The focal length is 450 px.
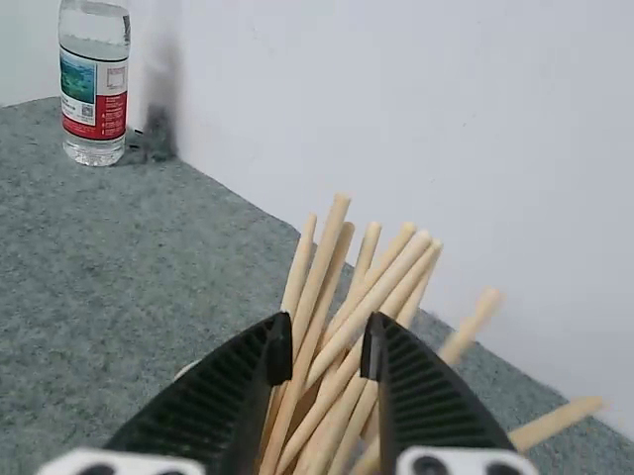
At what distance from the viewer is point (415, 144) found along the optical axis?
38.6cm

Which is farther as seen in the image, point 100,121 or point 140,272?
point 100,121

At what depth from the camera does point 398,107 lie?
38.0cm

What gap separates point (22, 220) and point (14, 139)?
0.15 meters

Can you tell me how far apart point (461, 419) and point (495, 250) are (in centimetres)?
32.2

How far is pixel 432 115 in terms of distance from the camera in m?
0.37

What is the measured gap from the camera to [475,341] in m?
0.43

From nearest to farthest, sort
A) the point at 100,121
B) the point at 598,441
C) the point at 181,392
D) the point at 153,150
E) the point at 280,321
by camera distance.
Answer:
the point at 181,392, the point at 280,321, the point at 598,441, the point at 100,121, the point at 153,150

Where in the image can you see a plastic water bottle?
(94, 83)

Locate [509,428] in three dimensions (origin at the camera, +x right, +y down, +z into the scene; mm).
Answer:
(147, 153, 360)

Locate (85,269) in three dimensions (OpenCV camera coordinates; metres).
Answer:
(-0.207, 0.027, 0.386)

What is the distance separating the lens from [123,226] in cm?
43.8

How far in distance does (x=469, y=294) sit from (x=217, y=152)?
31.9cm

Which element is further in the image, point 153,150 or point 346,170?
point 153,150

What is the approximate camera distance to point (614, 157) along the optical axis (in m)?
0.31

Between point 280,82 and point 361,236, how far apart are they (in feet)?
0.56

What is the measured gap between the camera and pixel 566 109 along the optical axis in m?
0.31

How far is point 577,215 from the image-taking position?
13.28 inches
